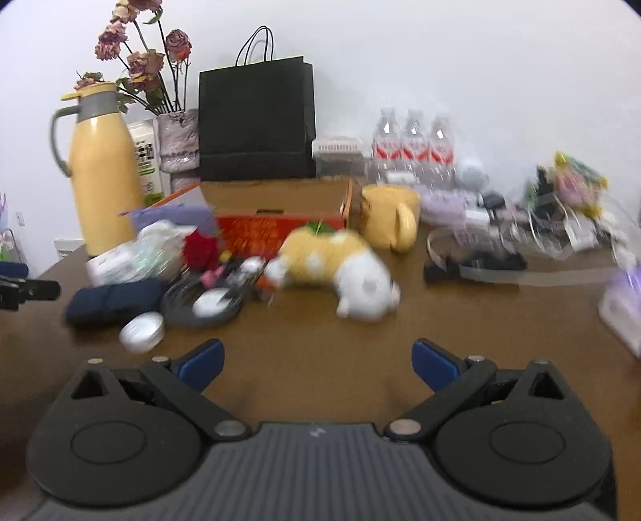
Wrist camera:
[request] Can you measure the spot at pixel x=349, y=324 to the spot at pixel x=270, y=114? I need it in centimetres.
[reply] 45.9
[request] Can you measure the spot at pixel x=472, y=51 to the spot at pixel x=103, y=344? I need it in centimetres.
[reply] 84.6
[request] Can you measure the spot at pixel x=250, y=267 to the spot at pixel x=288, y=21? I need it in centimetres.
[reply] 58.8
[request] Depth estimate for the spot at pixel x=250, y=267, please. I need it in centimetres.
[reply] 37.1
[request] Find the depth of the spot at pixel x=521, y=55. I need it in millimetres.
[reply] 448
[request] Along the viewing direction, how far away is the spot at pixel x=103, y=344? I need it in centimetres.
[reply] 24.9
